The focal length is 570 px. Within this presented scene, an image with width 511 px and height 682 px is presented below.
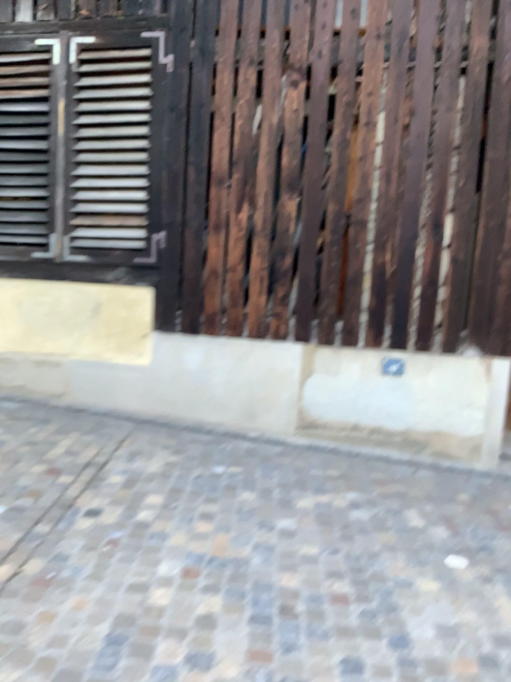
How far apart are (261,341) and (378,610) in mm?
2281

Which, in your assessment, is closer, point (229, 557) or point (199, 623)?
point (199, 623)

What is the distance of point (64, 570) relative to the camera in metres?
2.37

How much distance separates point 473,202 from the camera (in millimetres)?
3979

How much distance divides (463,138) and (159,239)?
88.9 inches

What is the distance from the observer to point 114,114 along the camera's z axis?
4.25 meters

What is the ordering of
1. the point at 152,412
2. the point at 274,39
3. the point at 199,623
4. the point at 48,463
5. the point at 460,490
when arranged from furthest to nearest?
the point at 152,412 > the point at 274,39 > the point at 460,490 > the point at 48,463 > the point at 199,623

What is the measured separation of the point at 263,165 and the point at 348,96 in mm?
763

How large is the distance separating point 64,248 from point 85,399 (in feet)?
3.92

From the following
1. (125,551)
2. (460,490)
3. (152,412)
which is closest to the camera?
(125,551)

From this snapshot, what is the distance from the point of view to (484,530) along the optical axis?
311cm

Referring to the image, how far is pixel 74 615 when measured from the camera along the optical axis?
2.10m

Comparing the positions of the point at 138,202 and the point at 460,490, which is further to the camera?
the point at 138,202

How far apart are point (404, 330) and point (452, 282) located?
0.47 m

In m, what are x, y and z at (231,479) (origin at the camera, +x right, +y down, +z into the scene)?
(-0.14, 0.89, 3.50)

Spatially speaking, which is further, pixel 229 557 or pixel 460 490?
pixel 460 490

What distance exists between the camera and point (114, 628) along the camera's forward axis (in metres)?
2.06

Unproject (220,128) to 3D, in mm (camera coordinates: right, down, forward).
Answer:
(-243, -1483, 4137)

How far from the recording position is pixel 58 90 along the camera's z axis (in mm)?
4285

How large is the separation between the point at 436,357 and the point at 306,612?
234 cm

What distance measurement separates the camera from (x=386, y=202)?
4039 mm

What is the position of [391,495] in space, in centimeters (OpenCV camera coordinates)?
(83, 98, 347)

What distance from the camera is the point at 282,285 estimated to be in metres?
4.20
